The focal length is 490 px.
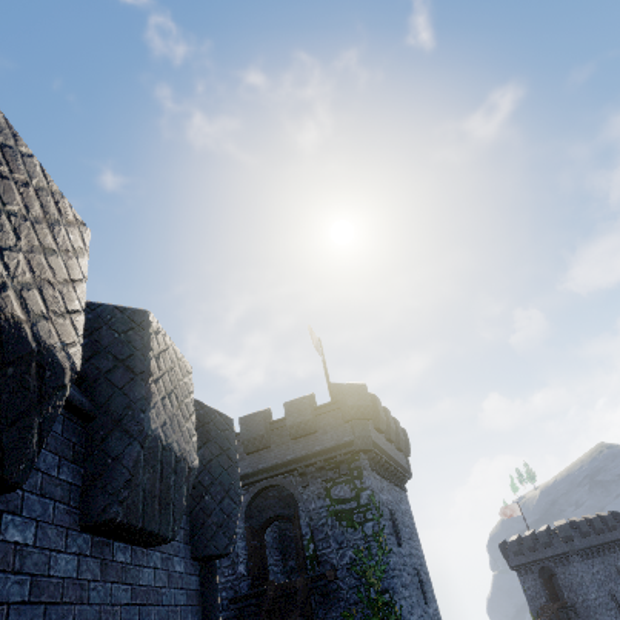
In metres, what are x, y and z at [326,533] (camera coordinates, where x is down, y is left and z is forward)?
(9.90, -0.83, 22.87)

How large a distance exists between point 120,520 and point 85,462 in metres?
0.53

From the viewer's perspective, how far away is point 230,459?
23.4 ft

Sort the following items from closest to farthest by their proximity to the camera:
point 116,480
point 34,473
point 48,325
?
point 48,325
point 34,473
point 116,480

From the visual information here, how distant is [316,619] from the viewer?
2161cm

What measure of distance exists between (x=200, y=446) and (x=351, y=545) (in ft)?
58.3

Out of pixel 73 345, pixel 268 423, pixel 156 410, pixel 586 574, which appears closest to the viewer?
pixel 73 345

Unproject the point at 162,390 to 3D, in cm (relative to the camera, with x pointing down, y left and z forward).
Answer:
(71, 133, 462)

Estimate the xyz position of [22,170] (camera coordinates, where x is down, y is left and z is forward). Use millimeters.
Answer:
(-822, 1669, 2883)

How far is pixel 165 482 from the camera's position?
4.56m

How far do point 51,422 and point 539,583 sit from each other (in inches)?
2854

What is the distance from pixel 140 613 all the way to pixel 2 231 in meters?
3.62

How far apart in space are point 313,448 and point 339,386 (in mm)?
3151

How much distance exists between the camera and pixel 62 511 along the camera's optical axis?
364cm

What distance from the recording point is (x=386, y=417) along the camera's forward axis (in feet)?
93.3

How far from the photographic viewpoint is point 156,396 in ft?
14.5

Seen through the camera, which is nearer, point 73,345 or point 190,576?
point 73,345

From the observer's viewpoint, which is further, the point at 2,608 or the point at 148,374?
the point at 148,374

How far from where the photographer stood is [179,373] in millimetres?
5272

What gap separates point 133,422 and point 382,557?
67.1 ft

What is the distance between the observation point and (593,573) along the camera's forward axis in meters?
56.8

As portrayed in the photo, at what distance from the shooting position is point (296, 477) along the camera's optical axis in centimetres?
2445

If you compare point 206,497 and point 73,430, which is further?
point 206,497
